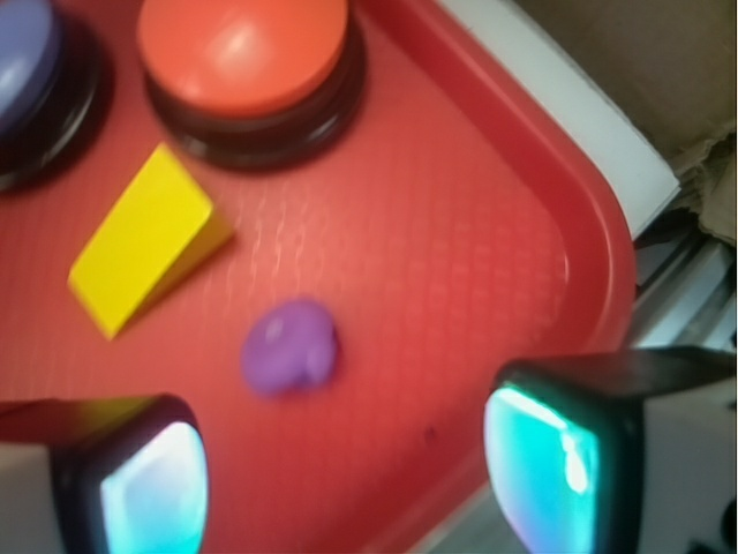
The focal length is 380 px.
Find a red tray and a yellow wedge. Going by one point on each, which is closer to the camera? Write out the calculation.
Red tray: pixel (484, 231), depth ≈ 15.0 cm
Yellow wedge: pixel (149, 255), depth ≈ 12.7 cm
Depths: 12.7 < 15.0
Closer: yellow wedge
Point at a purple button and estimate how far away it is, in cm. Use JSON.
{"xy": [22, 64], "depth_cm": 12.1}
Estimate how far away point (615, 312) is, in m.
0.133
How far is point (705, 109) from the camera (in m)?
0.141
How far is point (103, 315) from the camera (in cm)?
13.6
